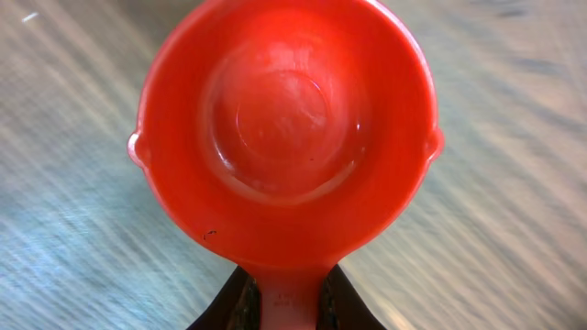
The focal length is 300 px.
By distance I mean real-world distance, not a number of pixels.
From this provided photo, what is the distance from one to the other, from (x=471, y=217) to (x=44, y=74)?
0.580 ft

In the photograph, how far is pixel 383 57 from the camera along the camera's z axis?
0.084 metres

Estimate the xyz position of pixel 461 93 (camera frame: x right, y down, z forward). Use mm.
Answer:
(69, -30, 122)

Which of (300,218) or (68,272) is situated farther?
(68,272)

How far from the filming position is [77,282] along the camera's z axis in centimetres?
11.3

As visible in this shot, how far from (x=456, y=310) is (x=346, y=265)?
65mm

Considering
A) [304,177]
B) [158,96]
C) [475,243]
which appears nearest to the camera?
[158,96]

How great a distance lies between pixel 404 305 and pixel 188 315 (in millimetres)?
97

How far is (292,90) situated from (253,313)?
64mm

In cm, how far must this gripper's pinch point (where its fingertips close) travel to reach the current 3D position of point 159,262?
5.7

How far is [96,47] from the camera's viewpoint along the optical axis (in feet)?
0.323

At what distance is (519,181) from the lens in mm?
135

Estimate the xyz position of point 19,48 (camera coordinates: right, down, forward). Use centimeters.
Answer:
(-8.9, -3.8, 9.5)

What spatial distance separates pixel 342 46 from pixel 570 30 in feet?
0.364

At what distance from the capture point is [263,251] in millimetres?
80

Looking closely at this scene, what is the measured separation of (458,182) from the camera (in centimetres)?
13.0

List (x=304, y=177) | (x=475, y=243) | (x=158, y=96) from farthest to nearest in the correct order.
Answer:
(x=475, y=243) → (x=304, y=177) → (x=158, y=96)

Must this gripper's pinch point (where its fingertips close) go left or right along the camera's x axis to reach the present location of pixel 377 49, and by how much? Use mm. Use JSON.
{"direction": "right", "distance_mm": 24}

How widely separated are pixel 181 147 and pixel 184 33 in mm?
30

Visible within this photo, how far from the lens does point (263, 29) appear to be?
0.085 m

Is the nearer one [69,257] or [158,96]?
[158,96]

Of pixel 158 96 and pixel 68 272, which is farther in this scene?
pixel 68 272

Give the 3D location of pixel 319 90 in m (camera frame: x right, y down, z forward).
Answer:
(0.008, -0.024, 0.094)

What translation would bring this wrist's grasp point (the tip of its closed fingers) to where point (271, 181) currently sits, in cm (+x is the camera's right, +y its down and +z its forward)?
(-0.7, -2.9, 0.1)

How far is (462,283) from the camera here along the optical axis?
0.142 m

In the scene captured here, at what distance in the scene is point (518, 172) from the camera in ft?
0.441

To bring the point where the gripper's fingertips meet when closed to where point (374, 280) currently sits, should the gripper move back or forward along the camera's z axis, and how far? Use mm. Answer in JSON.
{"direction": "forward", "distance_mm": 38}
